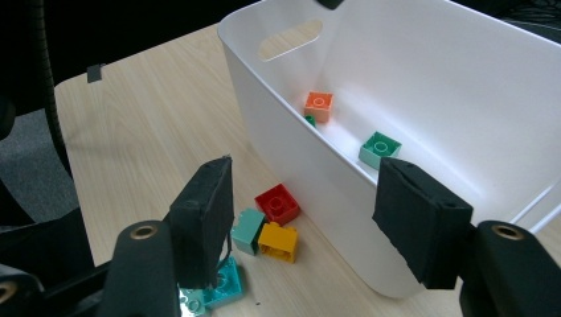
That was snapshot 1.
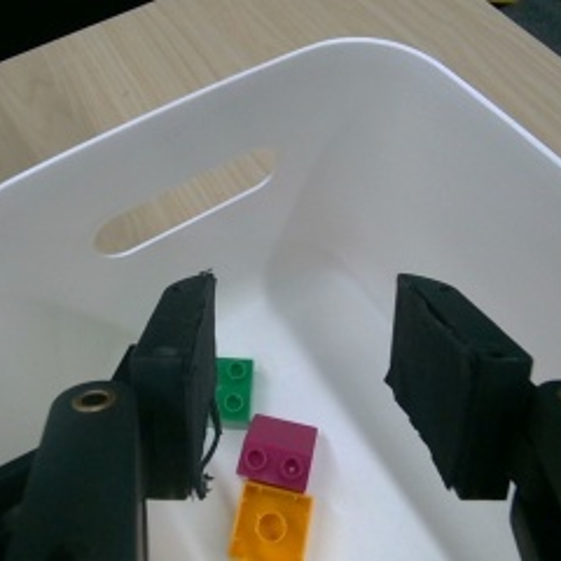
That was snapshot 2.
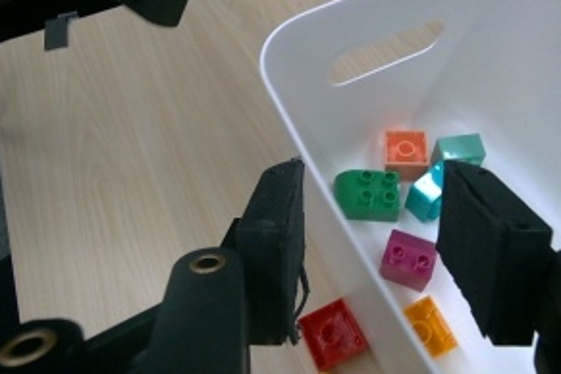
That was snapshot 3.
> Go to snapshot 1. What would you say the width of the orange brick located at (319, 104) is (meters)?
0.032
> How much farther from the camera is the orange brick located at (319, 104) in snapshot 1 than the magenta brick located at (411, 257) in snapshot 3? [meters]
0.086
